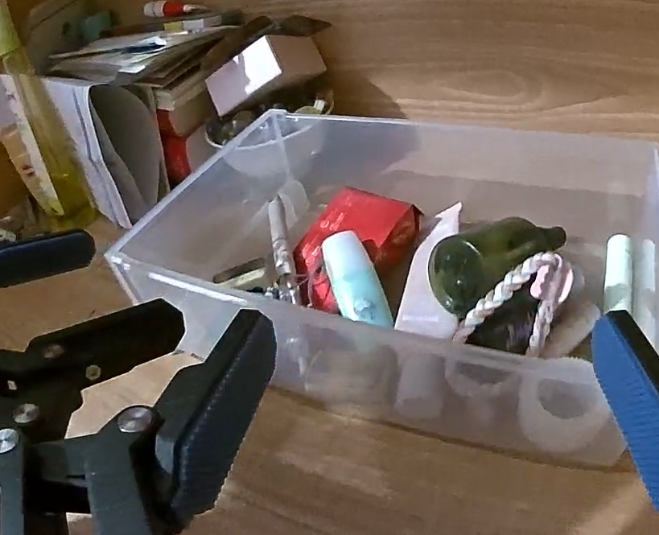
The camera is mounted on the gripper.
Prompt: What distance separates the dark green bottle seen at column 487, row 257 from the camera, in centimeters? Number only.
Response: 22.5

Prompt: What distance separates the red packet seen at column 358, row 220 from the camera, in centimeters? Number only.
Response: 30.5

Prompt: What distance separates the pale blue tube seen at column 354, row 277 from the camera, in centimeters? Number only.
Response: 26.7

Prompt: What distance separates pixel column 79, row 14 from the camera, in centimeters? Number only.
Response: 46.9

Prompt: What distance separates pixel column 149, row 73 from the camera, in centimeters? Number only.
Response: 35.2

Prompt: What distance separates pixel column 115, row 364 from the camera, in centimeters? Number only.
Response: 14.0

